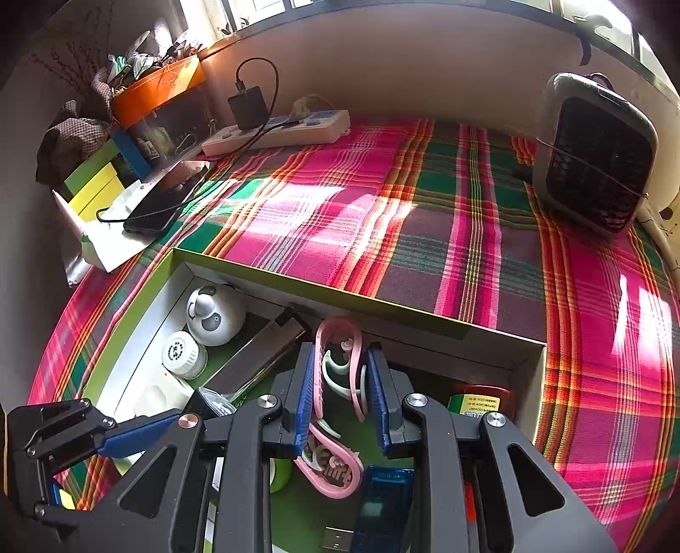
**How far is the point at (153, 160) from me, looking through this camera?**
about 43.5 cm

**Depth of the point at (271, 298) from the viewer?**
about 15.4 cm

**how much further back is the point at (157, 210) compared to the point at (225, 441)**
about 19.6 cm

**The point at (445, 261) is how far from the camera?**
about 16.5 cm

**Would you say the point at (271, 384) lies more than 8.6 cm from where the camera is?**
yes

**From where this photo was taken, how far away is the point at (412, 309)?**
about 10.8 cm

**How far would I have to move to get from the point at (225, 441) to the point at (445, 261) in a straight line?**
about 16.0 cm

